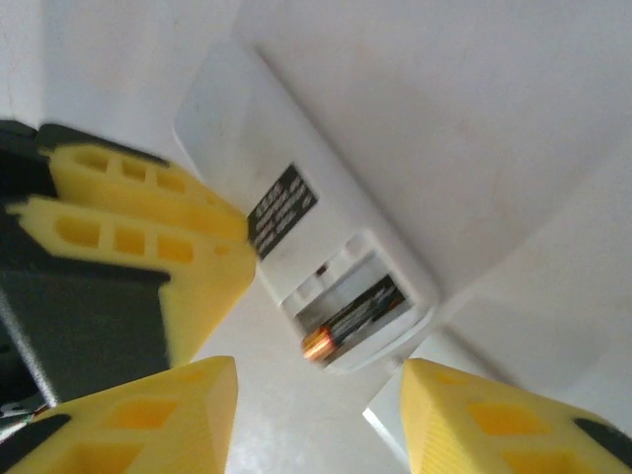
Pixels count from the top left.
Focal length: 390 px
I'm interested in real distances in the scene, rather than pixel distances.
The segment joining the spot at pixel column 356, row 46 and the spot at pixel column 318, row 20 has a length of 2.0 centimeters.
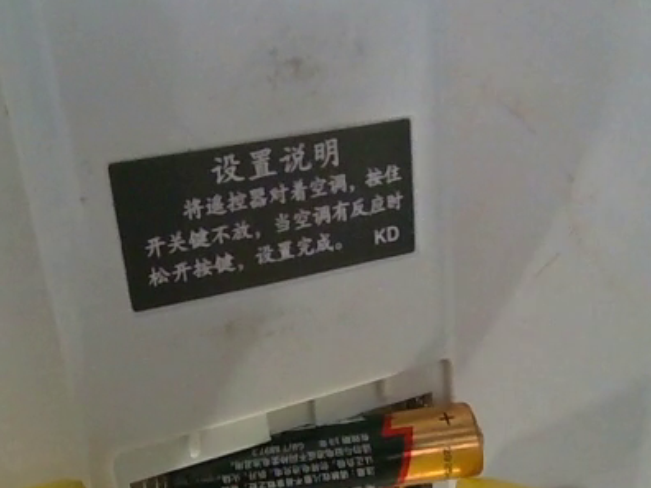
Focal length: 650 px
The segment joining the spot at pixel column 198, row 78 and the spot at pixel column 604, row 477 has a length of 12.3 centimeters.
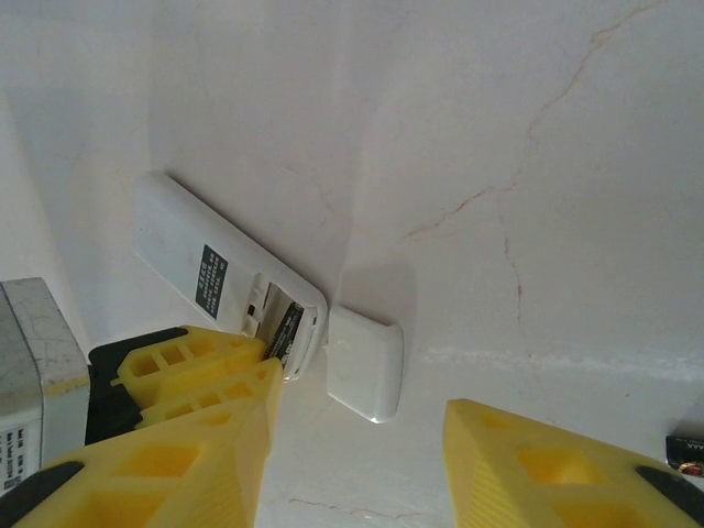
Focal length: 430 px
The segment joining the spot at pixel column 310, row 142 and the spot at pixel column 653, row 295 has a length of 13.2 centimeters.
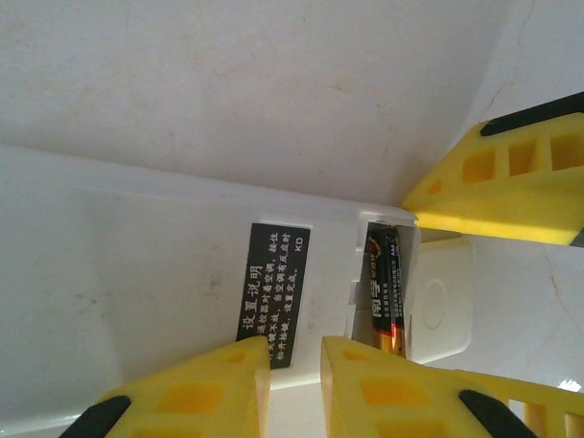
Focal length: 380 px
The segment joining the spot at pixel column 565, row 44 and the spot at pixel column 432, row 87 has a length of 9.5 centimeters.
